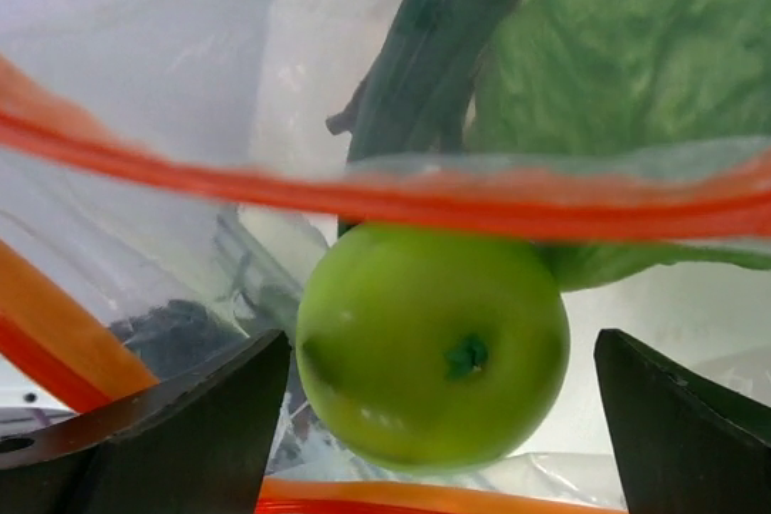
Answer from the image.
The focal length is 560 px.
Camera distance of the lime-green fruit near x=434, y=346? Report lengths in cm. Digits only. 12.4
what sideways move puts the gripper in line with the lime-green fruit near x=434, y=346? Report lengths in cm. left: 0.1
